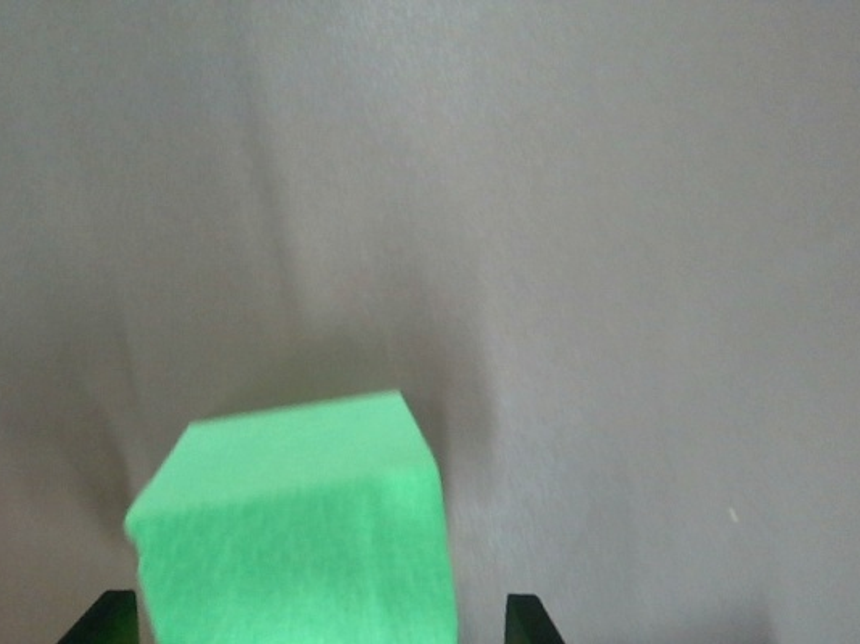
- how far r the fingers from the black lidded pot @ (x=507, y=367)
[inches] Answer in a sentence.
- There isn't a black lidded pot in this view.
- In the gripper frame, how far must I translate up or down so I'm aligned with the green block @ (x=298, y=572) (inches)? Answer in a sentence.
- Seen from the wrist camera, the green block @ (x=298, y=572) sits off the gripper axis vertically, at 1.3 in up.
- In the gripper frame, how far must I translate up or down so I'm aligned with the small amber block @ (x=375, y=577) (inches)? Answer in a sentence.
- I'd need a view that shows the small amber block, and this one doesn't.
